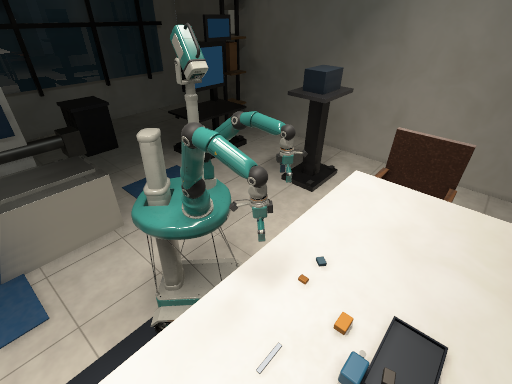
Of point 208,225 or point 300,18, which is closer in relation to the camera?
point 208,225

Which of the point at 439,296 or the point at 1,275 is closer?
the point at 439,296

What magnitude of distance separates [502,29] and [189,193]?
3.27 metres

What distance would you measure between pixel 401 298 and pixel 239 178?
249.4 cm

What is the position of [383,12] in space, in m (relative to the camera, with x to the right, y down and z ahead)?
(1.428, -2.011, 3.143)

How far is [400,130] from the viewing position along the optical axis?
2088mm

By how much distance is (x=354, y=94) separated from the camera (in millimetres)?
3721

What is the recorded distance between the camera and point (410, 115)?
3.38 metres

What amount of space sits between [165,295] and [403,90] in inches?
132.01

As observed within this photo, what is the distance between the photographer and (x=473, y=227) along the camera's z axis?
4.989 feet

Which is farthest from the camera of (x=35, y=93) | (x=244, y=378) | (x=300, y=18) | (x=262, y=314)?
(x=35, y=93)

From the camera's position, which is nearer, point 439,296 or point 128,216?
point 439,296

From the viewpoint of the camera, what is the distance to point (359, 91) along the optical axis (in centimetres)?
366.3

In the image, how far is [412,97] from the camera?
129.62 inches

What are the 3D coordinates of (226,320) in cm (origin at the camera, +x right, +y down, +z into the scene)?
(-11.0, 47.8, 104.4)

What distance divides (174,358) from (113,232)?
6.395 ft

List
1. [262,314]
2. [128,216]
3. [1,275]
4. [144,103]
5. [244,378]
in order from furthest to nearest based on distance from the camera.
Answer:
[144,103] > [128,216] > [1,275] > [262,314] > [244,378]

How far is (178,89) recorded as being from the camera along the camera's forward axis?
594.6 cm

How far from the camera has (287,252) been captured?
1342mm

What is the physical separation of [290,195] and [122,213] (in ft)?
5.77

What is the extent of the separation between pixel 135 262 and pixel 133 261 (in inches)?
0.89

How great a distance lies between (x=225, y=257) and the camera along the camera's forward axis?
2333 millimetres

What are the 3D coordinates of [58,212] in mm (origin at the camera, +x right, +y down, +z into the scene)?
(-1525, 158, 2166)
